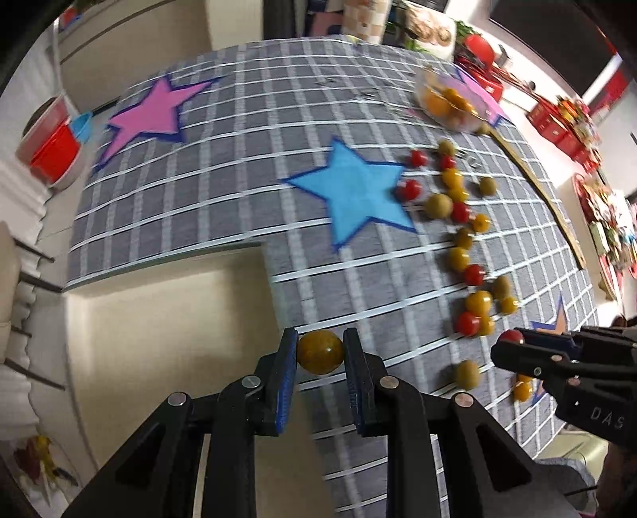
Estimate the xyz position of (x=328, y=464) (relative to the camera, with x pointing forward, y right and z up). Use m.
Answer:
(0.150, 0.006, -0.151)

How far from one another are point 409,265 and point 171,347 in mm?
211

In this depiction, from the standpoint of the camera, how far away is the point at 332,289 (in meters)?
0.192

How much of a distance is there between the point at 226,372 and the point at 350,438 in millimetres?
108

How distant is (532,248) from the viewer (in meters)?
0.232

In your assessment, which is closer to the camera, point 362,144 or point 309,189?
point 309,189

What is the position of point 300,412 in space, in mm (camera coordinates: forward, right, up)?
(160, -15, -104)

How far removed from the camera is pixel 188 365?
16.0cm

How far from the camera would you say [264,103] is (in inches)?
9.89

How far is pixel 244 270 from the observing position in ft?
0.615

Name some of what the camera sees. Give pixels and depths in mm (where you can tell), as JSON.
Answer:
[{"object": "red tub", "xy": [52, 148]}, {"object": "cloth", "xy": [259, 120], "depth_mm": 240}, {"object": "cream tray", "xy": [159, 319], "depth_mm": 167}, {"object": "clear bowl", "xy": [450, 102]}, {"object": "yellow-brown tomato", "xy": [321, 353], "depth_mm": 110}]

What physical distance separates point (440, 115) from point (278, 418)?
358mm

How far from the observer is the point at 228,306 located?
7.01 inches

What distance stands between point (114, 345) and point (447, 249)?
322mm

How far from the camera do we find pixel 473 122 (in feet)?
0.773

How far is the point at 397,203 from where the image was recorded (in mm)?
223

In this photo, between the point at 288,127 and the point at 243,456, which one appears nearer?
the point at 243,456

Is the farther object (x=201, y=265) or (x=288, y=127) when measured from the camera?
(x=288, y=127)
